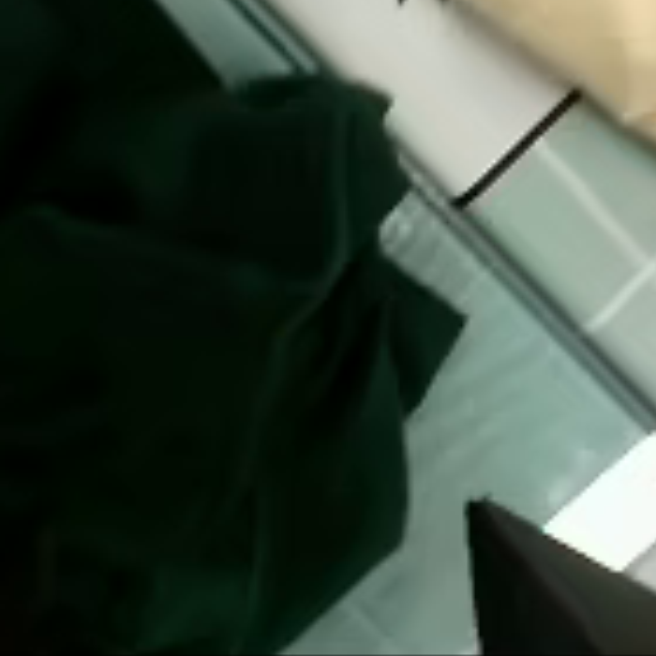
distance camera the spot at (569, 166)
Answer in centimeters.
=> 31.9 cm
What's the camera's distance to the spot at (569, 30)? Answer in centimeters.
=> 30.8 cm
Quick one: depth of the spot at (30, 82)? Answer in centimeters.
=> 27.4 cm
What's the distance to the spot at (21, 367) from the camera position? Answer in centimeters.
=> 26.8 cm
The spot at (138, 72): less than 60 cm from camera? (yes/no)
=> yes
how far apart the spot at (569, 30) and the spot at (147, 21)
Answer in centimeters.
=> 11.9 cm
